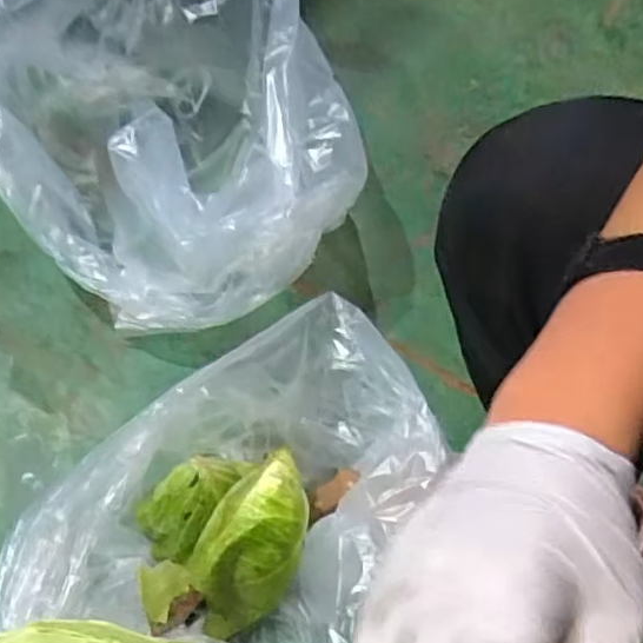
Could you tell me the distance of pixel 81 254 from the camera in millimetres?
848

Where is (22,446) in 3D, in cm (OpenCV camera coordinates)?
(-35.6, 14.9, 79.6)

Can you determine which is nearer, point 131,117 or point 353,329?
point 353,329

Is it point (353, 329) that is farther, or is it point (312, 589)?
point (353, 329)

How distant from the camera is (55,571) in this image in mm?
502

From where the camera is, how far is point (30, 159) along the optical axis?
2.805ft

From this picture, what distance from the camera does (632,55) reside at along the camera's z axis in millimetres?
1154

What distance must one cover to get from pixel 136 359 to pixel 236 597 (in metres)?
0.343

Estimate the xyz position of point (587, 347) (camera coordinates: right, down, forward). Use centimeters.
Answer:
(10.6, 1.1, 28.7)

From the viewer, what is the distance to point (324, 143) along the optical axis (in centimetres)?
80.1

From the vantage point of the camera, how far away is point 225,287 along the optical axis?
790 mm

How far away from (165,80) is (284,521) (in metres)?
0.658

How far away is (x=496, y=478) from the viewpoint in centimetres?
25.3

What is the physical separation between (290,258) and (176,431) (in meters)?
0.261

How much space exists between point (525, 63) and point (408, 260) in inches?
15.60

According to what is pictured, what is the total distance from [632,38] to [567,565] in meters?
1.182

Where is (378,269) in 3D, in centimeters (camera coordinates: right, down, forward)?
(7.4, -6.7, 93.9)

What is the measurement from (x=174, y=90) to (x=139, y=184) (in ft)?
0.739

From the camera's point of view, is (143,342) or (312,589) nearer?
(312,589)

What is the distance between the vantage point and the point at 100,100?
3.371 ft

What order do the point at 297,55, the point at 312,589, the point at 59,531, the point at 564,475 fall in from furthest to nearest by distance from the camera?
the point at 297,55
the point at 312,589
the point at 59,531
the point at 564,475

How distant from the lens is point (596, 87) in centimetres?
112.0

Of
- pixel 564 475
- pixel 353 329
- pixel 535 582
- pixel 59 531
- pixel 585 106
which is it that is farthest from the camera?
pixel 353 329
